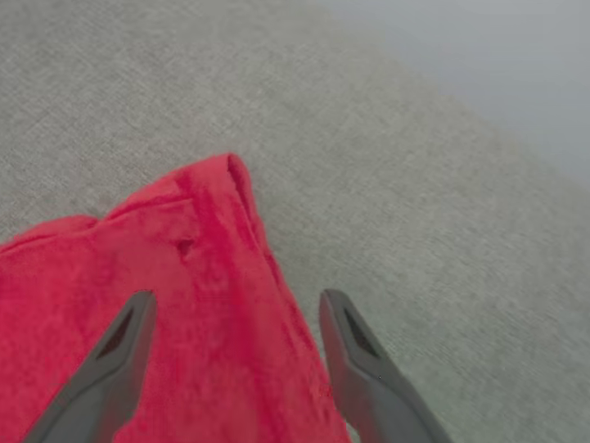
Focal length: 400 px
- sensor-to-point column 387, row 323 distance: 0.16 m
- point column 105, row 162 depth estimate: 0.16 m
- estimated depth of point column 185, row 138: 0.17 m
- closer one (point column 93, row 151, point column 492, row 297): Point column 93, row 151
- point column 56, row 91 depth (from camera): 0.16 m
